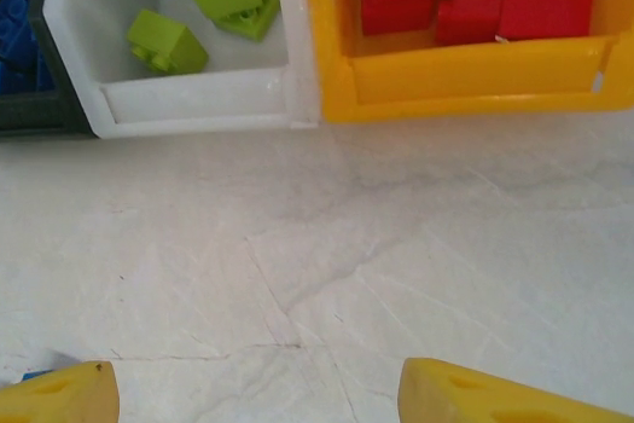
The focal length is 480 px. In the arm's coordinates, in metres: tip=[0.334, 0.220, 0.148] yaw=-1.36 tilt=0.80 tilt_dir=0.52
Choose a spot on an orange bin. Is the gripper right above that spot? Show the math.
Orange bin: at (473, 83)
Spot straight below the gripper: (343, 363)
Offset right in the image ≈ 0.063 m
Offset up in the image ≈ 0.105 m
Image right, in the arm's axes = (cos(yaw), sin(yaw)) = (cos(-1.36), sin(-1.36)) = (0.209, -0.978)
Image up, in the arm's axes = (-sin(yaw), cos(yaw)) = (0.978, 0.209)
Move = offset right · image right + offset up · image up = 0.063 · (0.209, -0.978) + 0.105 · (0.978, 0.209) = (0.116, -0.040) m
Goal = tip + move = (0.334, 0.220) + (0.116, -0.040) = (0.450, 0.180) m
Length of the move = √(0.116² + (-0.040)²) = 0.123 m
Lined up (within 0.02 m)? 0.123 ≥ 0.02, so no
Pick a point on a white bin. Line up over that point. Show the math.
White bin: at (196, 108)
Spot straight below the gripper: (343, 363)
Offset right in the image ≈ -0.057 m
Offset up in the image ≈ 0.116 m
Image right, in the arm's axes = (cos(yaw), sin(yaw)) = (cos(-1.36), sin(-1.36)) = (0.209, -0.978)
Image up, in the arm's axes = (-sin(yaw), cos(yaw)) = (0.978, 0.209)
Move = offset right · image right + offset up · image up = -0.057 · (0.209, -0.978) + 0.116 · (0.978, 0.209) = (0.102, 0.080) m
Goal = tip + move = (0.334, 0.220) + (0.102, 0.080) = (0.436, 0.300) m
Length of the move = √(0.102² + 0.080²) = 0.130 m
Lined up before the move (within 0.02 m)? 0.130 ≥ 0.02, so no
